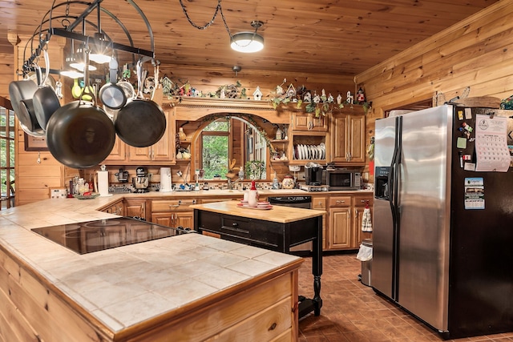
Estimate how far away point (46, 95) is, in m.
1.35
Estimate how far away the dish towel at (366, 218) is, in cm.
417.2
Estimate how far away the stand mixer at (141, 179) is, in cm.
451.2
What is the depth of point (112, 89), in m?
1.41
